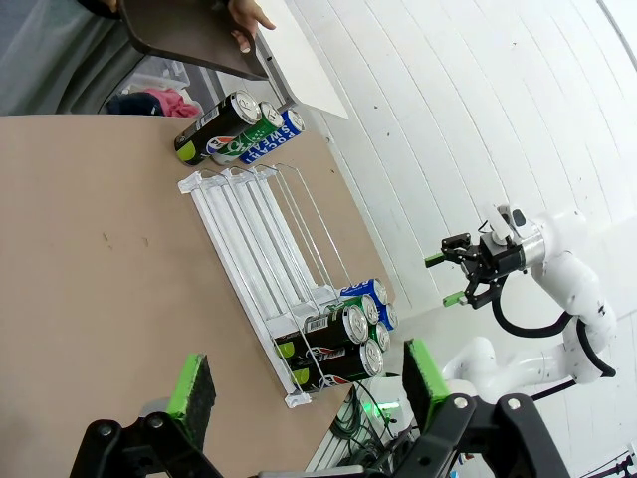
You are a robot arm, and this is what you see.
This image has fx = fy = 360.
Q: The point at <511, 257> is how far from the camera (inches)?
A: Depth: 21.7 in.
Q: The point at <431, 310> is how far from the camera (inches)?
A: Depth: 82.6 in.
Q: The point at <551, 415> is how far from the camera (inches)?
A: Depth: 73.8 in.
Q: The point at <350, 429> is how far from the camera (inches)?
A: Depth: 34.3 in.
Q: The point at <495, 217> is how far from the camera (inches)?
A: Depth: 22.2 in.
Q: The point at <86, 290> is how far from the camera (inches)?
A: Depth: 12.5 in.
